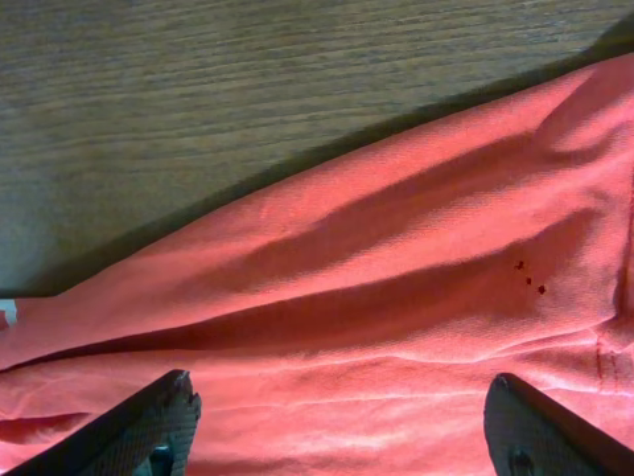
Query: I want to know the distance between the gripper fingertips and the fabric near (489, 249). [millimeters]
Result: 114
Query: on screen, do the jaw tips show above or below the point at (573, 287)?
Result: below
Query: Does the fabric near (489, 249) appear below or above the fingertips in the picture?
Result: above
